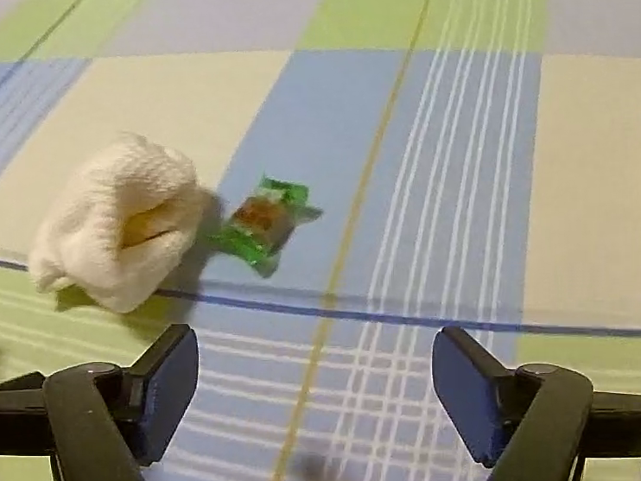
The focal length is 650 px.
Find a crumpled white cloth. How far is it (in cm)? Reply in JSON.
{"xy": [117, 230], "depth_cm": 24.2}
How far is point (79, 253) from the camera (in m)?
0.24
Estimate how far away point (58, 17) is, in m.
0.50
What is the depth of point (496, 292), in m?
0.25
